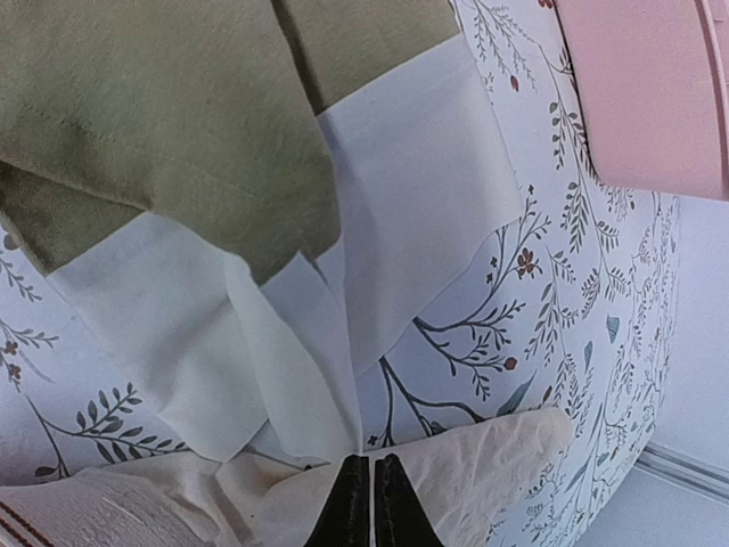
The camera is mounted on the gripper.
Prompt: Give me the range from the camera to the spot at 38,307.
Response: Approximately 7.2 cm

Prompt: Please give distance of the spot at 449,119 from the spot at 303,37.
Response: Approximately 5.9 cm

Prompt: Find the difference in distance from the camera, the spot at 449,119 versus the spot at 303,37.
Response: Approximately 3.1 cm

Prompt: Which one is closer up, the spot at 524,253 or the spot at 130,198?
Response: The spot at 130,198

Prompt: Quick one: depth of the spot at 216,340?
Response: Approximately 9.8 cm

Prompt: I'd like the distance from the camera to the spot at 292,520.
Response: Approximately 9.8 cm

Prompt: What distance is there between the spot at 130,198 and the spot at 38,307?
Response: Approximately 3.7 cm

